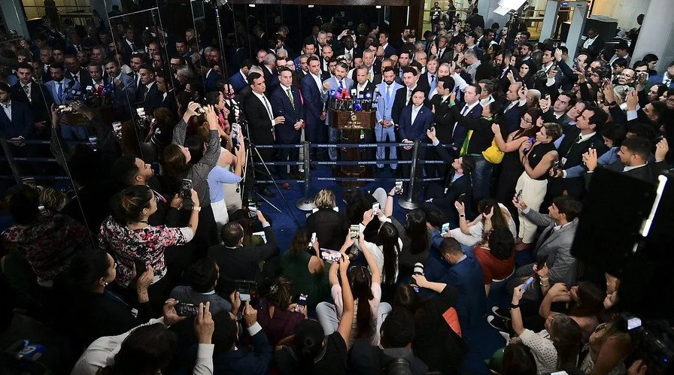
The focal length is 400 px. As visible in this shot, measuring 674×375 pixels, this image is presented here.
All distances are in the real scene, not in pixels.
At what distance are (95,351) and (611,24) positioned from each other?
1564 centimetres

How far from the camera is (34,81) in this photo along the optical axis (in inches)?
117

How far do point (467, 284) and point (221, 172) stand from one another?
2460mm

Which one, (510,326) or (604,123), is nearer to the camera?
(510,326)

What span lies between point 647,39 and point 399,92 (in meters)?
6.98

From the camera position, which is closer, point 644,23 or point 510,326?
point 510,326

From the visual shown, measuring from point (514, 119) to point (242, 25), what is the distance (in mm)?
7142

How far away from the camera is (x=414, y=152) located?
5.14 meters

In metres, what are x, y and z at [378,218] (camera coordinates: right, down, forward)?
(0.40, 0.29, 3.79)

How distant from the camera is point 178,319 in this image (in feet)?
8.52

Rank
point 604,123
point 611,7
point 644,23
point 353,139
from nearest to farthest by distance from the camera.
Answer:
1. point 604,123
2. point 353,139
3. point 644,23
4. point 611,7

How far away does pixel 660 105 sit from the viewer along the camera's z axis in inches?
173

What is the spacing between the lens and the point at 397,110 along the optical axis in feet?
19.5

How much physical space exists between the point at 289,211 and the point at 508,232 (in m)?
3.00

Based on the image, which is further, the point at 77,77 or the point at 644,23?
the point at 644,23

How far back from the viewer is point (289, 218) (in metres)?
5.39

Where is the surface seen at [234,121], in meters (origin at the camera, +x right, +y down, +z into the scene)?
(-1.30, -0.84, 5.16)

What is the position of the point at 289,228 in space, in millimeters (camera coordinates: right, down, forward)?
(-597, 520, 5206)

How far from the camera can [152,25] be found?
5.39 meters

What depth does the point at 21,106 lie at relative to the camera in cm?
304

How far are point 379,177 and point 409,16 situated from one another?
768cm

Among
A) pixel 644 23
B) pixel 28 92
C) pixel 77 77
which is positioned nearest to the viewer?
pixel 28 92

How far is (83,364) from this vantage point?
6.59 feet
